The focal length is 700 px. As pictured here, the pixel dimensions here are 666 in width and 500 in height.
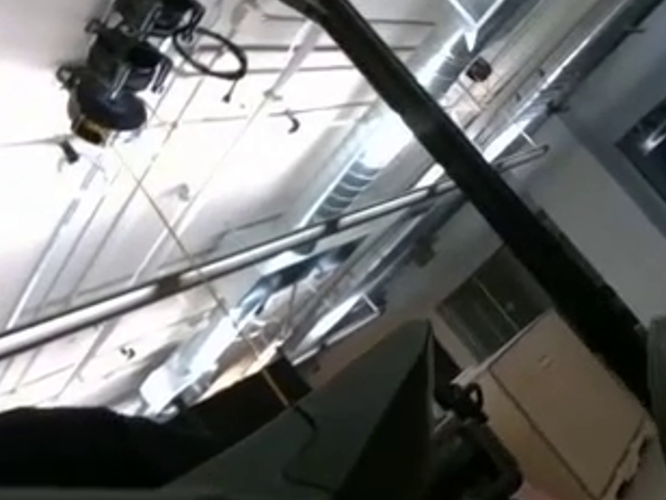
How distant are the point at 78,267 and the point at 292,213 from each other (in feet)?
4.83

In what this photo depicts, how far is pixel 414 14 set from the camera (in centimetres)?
409.8

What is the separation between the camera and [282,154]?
14.630 feet

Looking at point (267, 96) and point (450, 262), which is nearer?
point (267, 96)

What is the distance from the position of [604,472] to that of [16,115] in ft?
11.87

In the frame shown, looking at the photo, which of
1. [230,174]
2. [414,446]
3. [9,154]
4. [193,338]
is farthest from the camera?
[193,338]

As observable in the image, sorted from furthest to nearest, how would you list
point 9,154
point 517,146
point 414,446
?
point 517,146
point 9,154
point 414,446

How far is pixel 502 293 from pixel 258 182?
198.1cm

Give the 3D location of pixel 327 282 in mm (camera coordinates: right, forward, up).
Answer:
(-14, 5488, -246)

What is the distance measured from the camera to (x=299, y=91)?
404.7 cm

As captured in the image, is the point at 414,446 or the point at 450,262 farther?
the point at 450,262

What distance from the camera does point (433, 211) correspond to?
5.40m

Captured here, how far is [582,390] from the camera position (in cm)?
447.5

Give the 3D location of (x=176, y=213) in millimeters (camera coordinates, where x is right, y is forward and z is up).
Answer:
(-867, 4263, 215)

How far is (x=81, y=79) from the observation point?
3001 mm

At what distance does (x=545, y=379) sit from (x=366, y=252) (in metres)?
1.77

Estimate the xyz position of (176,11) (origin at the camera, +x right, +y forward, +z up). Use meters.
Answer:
(-0.579, 2.800, 0.909)

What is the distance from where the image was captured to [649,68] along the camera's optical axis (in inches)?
190.61

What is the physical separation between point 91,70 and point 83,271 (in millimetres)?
1514

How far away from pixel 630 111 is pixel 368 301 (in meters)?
2.49

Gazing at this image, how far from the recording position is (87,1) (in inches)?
109.94

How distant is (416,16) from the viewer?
13.571ft

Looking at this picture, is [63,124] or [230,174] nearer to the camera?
[63,124]
